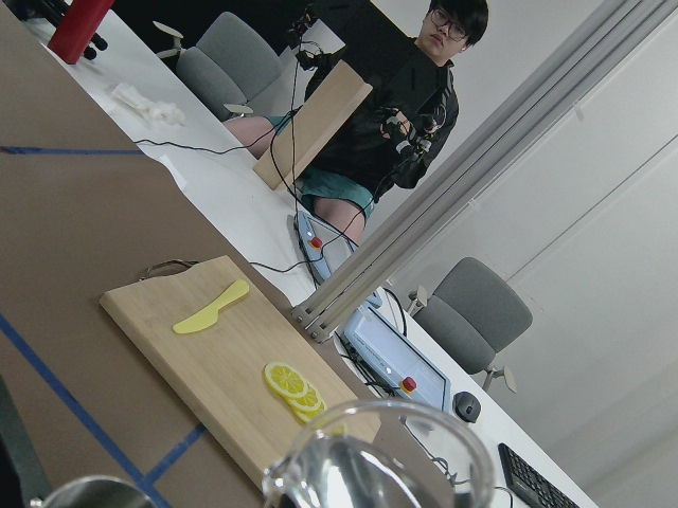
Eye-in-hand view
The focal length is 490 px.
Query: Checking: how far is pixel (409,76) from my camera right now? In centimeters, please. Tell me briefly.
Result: Pixel (409,76) lies at roughly 124.7 centimeters from the camera.
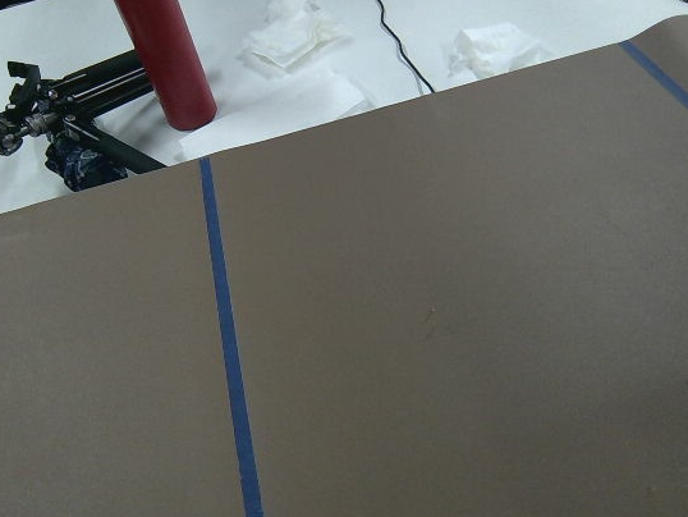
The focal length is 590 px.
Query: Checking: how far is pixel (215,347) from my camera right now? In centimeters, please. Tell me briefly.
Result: Pixel (215,347) lies at roughly 40.6 centimeters from the camera.
